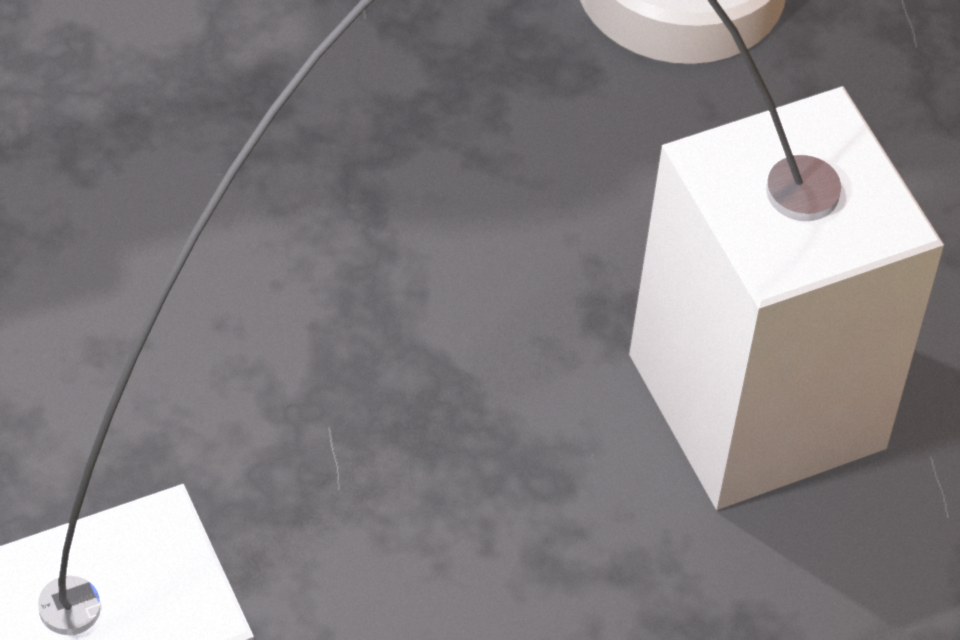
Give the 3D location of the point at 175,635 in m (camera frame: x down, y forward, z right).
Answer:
(0.124, 1.318, -0.120)

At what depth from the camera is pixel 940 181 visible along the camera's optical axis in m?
1.504

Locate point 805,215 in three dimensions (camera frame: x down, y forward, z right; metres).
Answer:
(-0.040, 1.296, 0.126)

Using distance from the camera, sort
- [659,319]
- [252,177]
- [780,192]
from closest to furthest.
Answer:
[780,192] < [659,319] < [252,177]

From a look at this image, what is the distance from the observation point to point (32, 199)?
1472 millimetres

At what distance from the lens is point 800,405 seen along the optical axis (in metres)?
1.354

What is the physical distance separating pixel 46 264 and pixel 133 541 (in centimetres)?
16.6

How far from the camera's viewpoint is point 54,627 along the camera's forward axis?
4.306ft

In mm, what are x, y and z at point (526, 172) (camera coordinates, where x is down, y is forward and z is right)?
(-66, 1495, 21)

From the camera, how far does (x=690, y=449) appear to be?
1403mm

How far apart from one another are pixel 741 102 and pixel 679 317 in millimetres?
191

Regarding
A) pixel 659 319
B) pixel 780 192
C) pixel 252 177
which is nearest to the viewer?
pixel 780 192

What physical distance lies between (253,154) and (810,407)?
0.955 feet

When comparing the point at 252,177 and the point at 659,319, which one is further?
the point at 252,177

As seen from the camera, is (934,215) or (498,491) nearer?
(498,491)

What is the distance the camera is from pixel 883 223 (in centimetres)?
130.1

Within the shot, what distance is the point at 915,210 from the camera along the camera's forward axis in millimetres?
1305

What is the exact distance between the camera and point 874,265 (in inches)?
50.80

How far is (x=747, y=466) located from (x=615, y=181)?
0.176 m

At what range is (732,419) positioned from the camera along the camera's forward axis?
1.343 meters

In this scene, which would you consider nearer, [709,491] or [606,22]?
[709,491]

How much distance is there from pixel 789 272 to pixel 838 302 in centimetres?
2.8

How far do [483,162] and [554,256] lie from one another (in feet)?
0.195
